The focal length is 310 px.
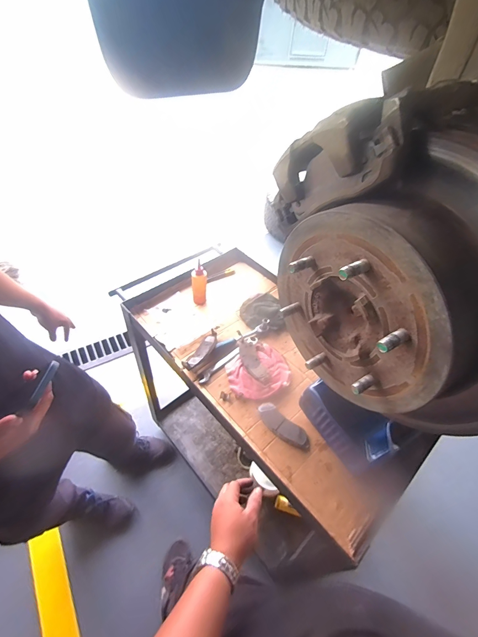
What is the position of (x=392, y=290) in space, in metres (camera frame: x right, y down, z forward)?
(0.131, -0.024, 0.263)

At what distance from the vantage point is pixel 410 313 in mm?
257

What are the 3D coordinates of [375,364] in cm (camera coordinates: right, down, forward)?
(13.8, 4.6, 31.0)

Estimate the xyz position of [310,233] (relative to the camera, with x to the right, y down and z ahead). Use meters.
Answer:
(0.075, -0.089, 0.323)

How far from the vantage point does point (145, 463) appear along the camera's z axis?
1353 millimetres

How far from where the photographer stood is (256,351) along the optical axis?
2.764 feet

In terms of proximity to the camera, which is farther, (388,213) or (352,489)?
(352,489)

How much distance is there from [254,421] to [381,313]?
52.9 cm

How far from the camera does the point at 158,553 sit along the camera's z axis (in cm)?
121.9

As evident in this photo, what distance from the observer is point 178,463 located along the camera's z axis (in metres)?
1.35

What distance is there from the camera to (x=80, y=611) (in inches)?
43.47

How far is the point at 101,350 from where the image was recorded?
1733 mm

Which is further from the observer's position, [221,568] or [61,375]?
[61,375]

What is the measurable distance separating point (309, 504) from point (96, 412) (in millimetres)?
585

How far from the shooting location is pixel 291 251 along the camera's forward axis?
1.176 feet

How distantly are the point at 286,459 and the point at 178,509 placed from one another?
864mm

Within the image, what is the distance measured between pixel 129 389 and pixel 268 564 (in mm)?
1130

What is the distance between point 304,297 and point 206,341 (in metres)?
0.51

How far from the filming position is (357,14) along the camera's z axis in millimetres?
656

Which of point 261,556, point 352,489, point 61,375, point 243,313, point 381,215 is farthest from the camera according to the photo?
point 261,556

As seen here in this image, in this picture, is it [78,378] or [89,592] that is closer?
[78,378]

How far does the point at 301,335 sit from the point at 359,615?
0.30m

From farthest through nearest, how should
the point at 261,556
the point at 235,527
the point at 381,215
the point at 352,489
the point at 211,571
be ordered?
the point at 261,556 → the point at 352,489 → the point at 235,527 → the point at 211,571 → the point at 381,215
